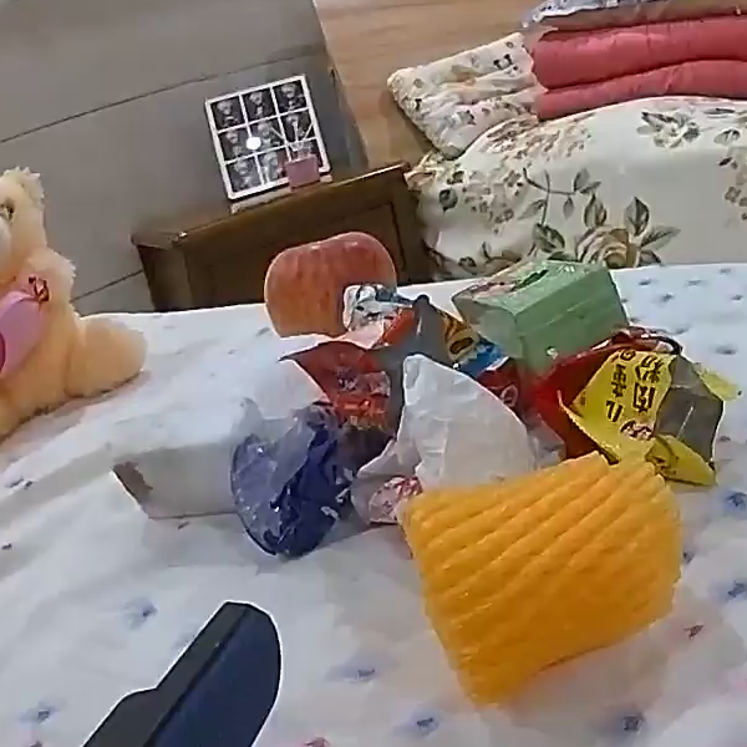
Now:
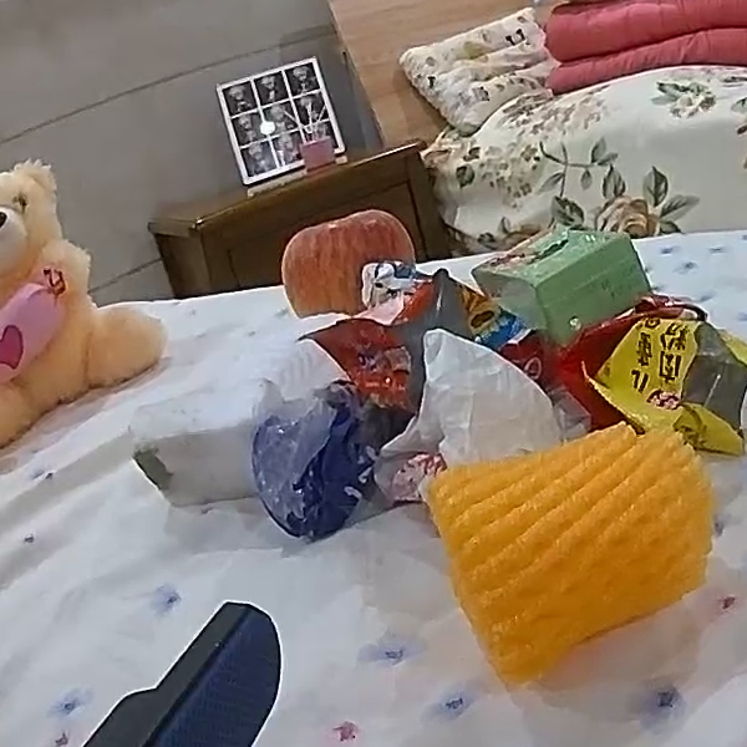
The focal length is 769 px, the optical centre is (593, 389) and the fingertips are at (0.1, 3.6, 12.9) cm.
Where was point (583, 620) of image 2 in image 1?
[549, 645]
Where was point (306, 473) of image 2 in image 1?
[284, 492]
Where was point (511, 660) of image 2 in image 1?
[479, 681]
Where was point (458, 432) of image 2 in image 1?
[434, 457]
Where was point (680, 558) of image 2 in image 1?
[646, 586]
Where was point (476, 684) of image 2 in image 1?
[445, 703]
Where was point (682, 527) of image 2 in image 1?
[650, 556]
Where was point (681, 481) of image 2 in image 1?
[650, 511]
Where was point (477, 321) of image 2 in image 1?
[456, 348]
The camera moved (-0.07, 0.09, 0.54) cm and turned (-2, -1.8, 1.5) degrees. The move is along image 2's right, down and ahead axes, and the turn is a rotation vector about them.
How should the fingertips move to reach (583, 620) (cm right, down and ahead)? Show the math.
Match in image 1: (549, 645)
Lens distortion: small
With the camera's turn undone = (549, 645) rotated by (2, 1.8, -1.5) degrees = (580, 616)
Parallax in y = 616 - 620 = -4 px, too small to triangulate
Estimated depth ~ 19.4 cm
Right of the camera ~ -0.3 cm
Down from the camera ~ 6.0 cm
From the fingertips = (right, down, depth) - fingertips = (-0.3, 6.0, 19.4) - (0.1, 3.6, 12.9) = (-0.4, 2.4, 6.5) cm
Between the fingers? no
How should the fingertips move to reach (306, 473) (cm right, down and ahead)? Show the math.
Match in image 1: (284, 492)
Lens distortion: too large to triangulate
Estimated depth ~ 28.1 cm
Right of the camera ~ -11.1 cm
Down from the camera ~ 3.3 cm
From the fingertips = (right, down, depth) - fingertips = (-11.1, 3.3, 28.1) - (0.1, 3.6, 12.9) = (-11.2, -0.3, 15.2) cm
Between the fingers? no
